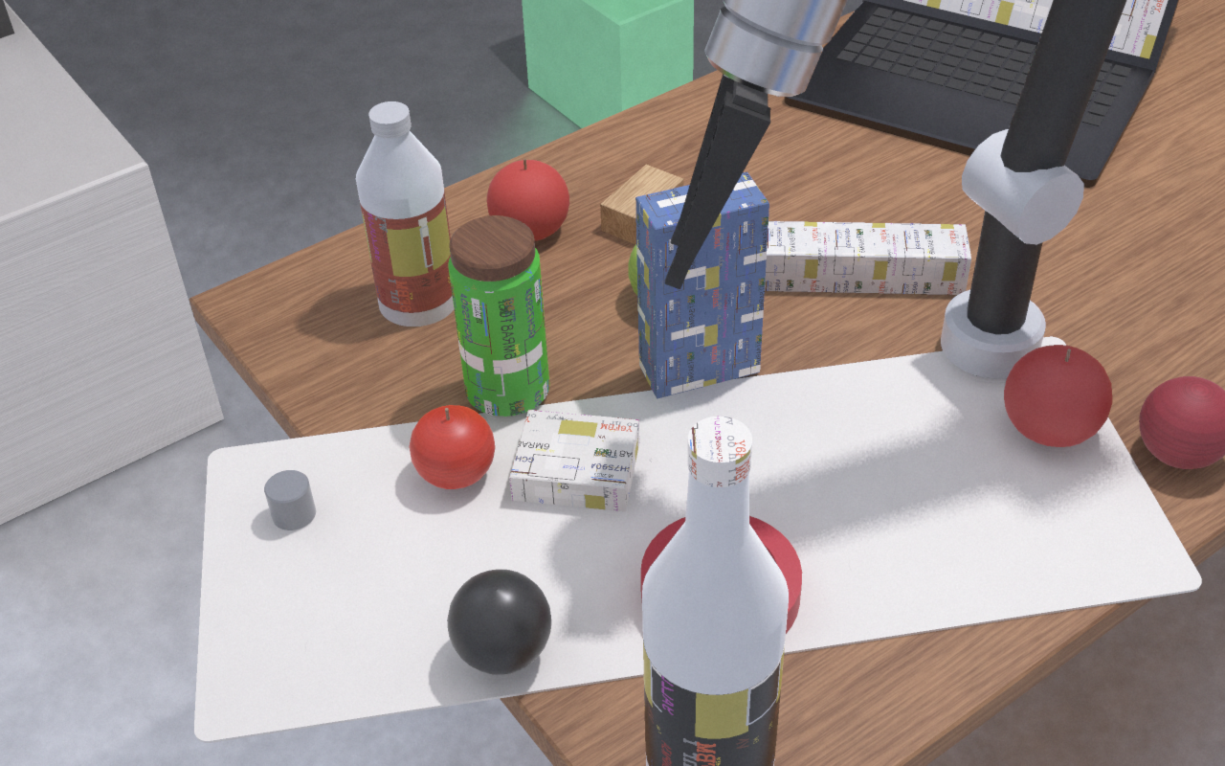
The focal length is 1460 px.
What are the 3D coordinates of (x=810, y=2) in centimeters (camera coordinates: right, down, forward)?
(10.9, -21.1, 81.1)

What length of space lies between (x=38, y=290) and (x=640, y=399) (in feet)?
3.257

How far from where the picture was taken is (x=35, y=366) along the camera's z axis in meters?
1.854

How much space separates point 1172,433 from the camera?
1026 mm

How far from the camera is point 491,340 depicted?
1058mm

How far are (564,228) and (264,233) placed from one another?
48.94 inches

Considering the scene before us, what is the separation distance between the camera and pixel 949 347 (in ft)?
3.737

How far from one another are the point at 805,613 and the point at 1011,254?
30.8 cm

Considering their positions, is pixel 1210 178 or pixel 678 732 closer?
pixel 678 732

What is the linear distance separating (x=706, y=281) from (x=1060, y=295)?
13.13 inches

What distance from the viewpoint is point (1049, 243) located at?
1.256 metres

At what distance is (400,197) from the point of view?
1113 mm

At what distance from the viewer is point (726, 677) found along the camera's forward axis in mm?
748

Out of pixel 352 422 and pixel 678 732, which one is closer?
pixel 678 732

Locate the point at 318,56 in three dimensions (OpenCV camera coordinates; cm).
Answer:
(-56.4, -62.6, 280.7)

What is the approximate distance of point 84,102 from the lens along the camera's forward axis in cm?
188.7

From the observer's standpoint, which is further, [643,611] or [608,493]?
[608,493]
